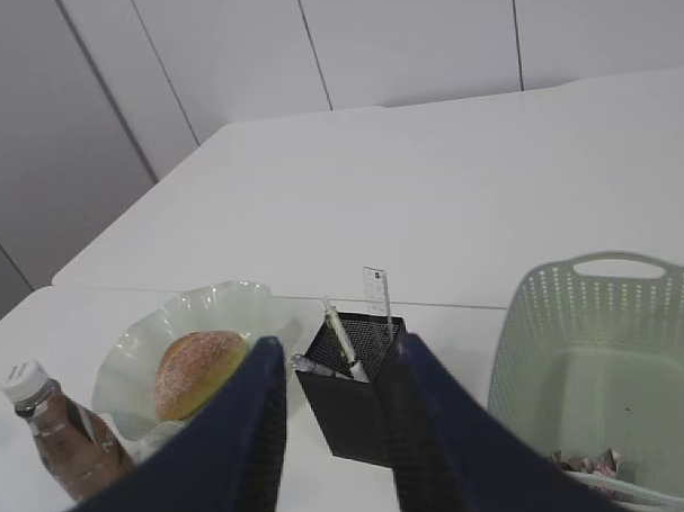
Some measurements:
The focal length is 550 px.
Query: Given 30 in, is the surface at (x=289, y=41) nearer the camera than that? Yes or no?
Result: no
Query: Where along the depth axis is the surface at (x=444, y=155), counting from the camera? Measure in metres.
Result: Its depth is about 0.903 m.
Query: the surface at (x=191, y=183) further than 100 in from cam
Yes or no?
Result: no
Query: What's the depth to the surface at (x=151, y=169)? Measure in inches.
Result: The surface at (x=151, y=169) sits about 61.8 in away.
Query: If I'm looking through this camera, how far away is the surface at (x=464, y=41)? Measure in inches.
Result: Roughly 40.2 in.
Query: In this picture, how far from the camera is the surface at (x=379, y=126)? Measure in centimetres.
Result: Approximately 107.9 cm.
